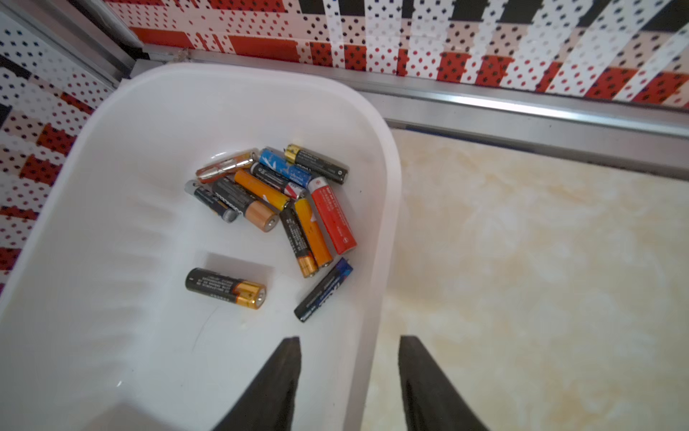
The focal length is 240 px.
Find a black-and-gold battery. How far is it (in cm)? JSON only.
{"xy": [288, 216], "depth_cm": 15.9}
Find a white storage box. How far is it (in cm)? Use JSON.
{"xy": [125, 352], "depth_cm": 15.5}
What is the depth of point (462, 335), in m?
0.142
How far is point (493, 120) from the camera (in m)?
0.178
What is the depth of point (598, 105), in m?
0.184
